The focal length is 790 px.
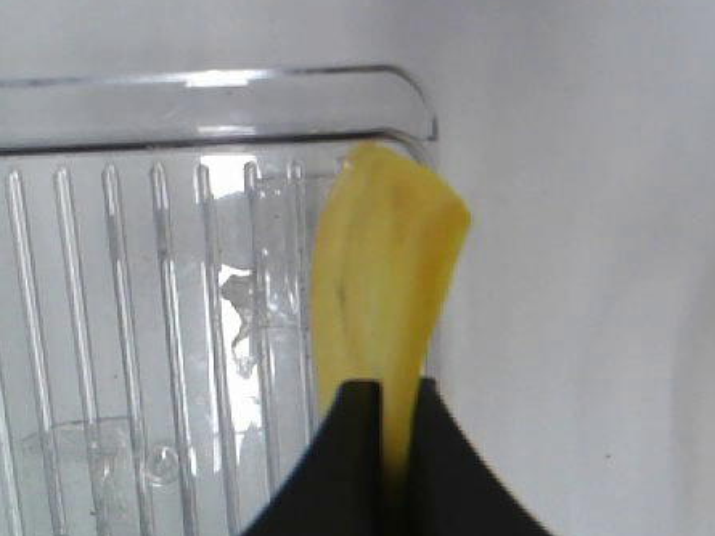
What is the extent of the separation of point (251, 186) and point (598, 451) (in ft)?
0.38

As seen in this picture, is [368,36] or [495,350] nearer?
[368,36]

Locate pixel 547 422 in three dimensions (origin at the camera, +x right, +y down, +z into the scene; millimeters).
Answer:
(50, 41, 210)

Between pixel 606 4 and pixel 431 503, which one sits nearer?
pixel 431 503

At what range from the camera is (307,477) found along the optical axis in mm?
90

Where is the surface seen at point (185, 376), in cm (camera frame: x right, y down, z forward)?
(-4.3, 2.7, 20.2)

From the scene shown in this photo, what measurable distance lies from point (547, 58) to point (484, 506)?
0.13 metres

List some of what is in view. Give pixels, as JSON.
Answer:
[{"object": "cheese", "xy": [386, 255]}]

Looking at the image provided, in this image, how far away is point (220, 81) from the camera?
0.604 feet

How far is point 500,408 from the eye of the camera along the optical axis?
0.21 m

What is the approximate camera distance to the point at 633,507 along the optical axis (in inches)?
8.56

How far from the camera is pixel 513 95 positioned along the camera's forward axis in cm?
18.8

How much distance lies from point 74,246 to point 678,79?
15.0 cm

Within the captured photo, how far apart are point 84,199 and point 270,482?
0.281 ft

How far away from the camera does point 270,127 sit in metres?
0.19

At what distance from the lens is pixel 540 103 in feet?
0.62

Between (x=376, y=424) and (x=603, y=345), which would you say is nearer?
(x=376, y=424)

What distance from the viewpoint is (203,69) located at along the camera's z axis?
0.18 metres
